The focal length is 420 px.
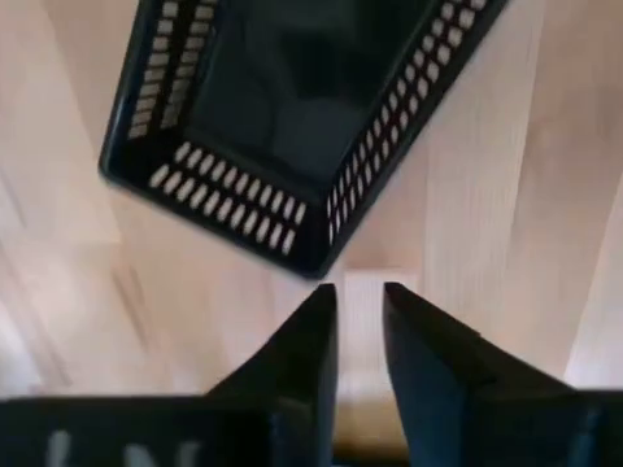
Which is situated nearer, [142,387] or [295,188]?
[295,188]

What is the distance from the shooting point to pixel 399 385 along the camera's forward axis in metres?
0.088

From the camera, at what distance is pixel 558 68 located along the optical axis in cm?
18.7

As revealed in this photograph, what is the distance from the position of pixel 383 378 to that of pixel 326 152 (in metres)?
0.173

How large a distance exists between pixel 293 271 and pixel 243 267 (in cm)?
7.8

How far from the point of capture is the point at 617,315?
243 mm

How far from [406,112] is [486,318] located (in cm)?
15.6

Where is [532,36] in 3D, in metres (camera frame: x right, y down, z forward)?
(0.099, -0.088, 0.183)

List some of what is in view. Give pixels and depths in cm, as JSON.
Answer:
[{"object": "black basket", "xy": [291, 105], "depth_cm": 21.5}]

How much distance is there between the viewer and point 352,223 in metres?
0.189

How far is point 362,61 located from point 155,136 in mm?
107

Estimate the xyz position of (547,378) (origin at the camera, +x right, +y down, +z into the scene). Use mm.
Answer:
(34, 21, 60)

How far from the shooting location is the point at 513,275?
9.55 inches

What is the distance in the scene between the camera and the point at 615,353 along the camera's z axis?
10.10 inches

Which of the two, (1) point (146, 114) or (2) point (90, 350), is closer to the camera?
(1) point (146, 114)

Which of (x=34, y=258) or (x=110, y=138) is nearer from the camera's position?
(x=110, y=138)

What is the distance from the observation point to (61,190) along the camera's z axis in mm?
267

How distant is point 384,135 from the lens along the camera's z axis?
0.594 ft
